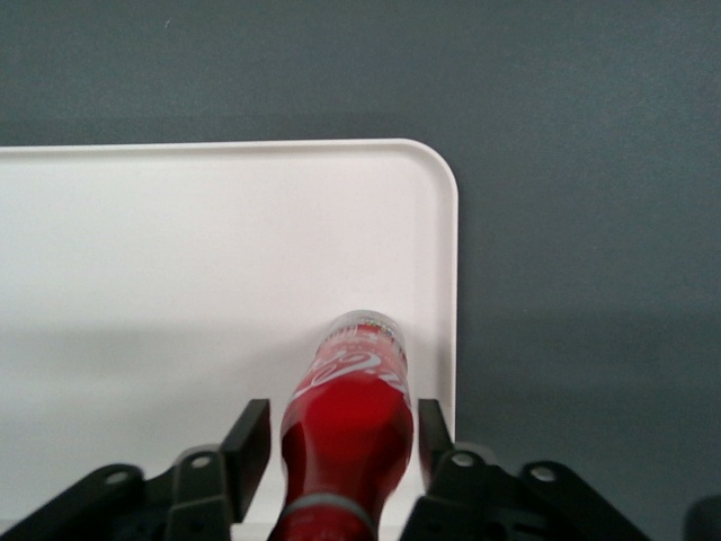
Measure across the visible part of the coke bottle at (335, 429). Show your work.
Actual size ≈ 4.8 cm
Endpoints: (282, 424), (413, 437)
Apparent size = √((413 - 282)² + (437 - 424)²) = 132 px
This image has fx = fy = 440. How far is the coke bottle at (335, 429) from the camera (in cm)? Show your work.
Depth = focal length · actual size / apparent size = 440 · 4.8 / 132 = 16.0 cm
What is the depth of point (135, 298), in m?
0.28
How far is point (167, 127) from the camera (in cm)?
27.0
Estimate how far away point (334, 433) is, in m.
0.14
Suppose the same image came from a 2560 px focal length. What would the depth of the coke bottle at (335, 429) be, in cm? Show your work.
Depth = focal length · actual size / apparent size = 2560 · 4.8 / 132 = 93.1 cm
